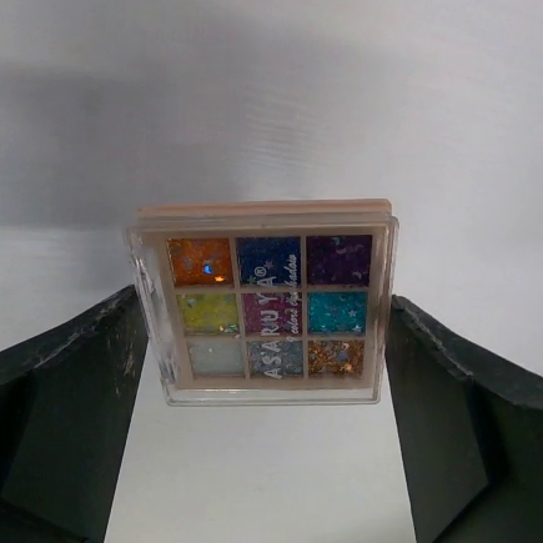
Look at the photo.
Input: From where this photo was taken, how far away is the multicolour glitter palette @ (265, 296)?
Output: 13.6 centimetres
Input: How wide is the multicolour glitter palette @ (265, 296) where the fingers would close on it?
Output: 6.9 centimetres
